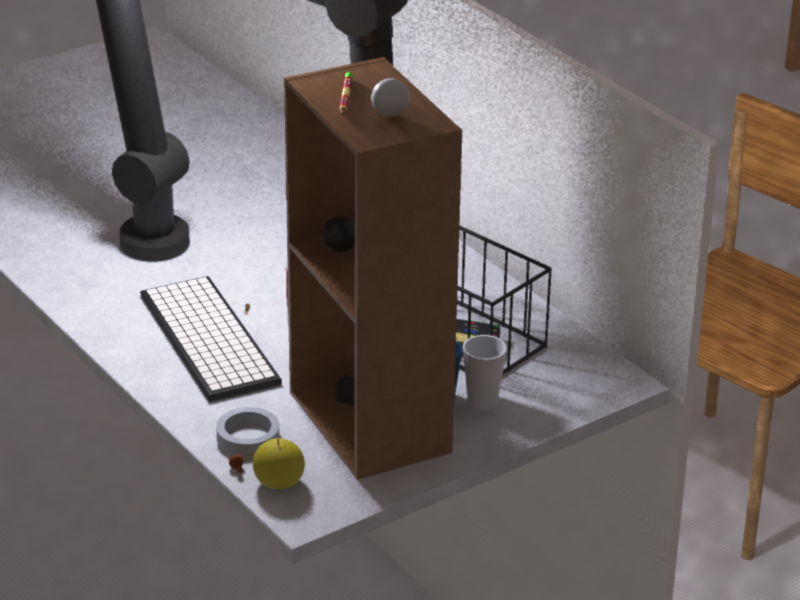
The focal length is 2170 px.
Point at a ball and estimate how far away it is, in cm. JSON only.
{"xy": [390, 97], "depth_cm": 317.8}
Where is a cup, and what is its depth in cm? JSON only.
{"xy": [483, 370], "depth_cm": 354.8}
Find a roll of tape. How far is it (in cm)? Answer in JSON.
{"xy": [241, 419], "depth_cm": 355.2}
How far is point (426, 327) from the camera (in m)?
3.342
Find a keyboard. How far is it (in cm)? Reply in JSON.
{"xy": [210, 339], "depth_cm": 373.8}
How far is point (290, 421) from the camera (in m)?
3.566
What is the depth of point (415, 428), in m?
3.436
